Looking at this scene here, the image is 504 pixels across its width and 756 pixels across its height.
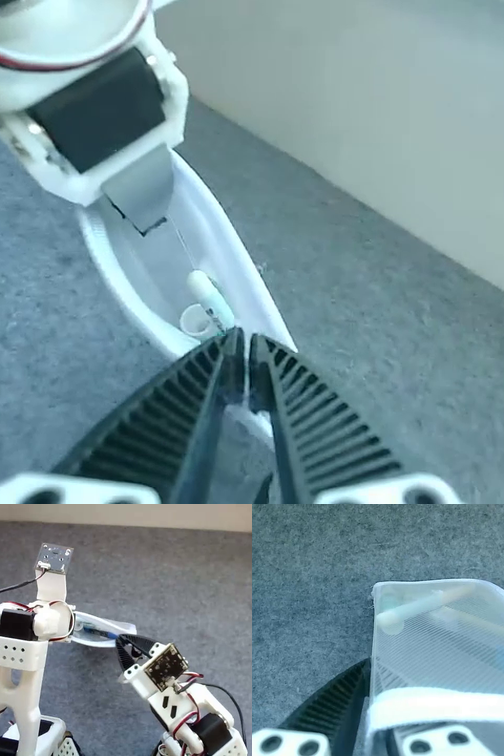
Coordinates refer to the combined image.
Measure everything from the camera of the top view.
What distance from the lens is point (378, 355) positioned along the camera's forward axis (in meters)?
0.367

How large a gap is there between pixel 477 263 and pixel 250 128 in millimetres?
318

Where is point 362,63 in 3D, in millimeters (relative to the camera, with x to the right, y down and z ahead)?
(114, -196, 488)

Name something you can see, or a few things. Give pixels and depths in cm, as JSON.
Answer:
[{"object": "pale wall", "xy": [437, 126], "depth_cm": 45.8}]

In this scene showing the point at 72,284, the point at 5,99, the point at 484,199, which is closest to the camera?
the point at 5,99

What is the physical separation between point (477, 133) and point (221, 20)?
351mm

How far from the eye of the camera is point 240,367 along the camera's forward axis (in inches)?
4.71

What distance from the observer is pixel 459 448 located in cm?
31.8

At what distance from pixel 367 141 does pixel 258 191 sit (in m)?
0.136

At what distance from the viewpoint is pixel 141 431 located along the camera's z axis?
0.291 ft

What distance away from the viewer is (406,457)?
8.2cm

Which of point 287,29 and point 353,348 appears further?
point 287,29

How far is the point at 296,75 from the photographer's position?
55.2 centimetres

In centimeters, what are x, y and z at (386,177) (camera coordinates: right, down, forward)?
(15.1, -8.3, 52.1)

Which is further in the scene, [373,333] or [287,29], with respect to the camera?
[287,29]

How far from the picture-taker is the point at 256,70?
590mm

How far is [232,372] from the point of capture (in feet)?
0.383

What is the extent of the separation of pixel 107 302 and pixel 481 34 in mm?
381
